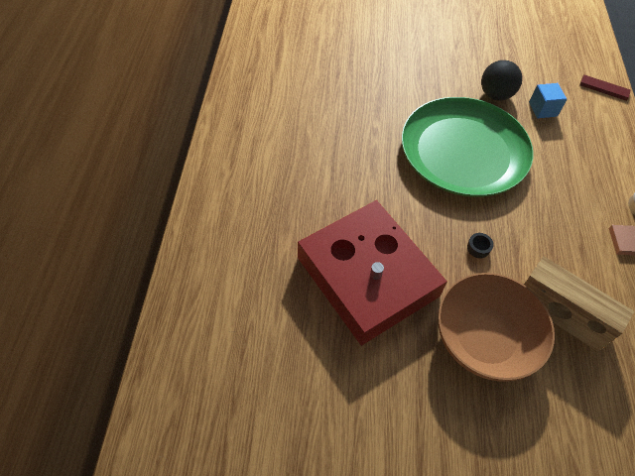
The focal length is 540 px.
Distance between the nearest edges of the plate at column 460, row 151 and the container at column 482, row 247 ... 6.3 centimeters
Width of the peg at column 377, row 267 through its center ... 1.5 centimeters
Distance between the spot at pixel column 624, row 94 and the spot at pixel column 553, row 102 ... 16.2 centimeters
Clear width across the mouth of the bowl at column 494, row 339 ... 13.7 centimeters
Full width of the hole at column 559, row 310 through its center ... 3.0 centimeters
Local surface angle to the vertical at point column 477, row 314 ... 90 deg
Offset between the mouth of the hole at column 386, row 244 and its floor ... 1.7 centimeters
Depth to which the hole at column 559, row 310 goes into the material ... 1.4 centimeters
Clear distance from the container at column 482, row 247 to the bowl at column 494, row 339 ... 5.2 centimeters
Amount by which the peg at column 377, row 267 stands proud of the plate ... 1.9 centimeters
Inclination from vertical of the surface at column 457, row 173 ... 90 deg
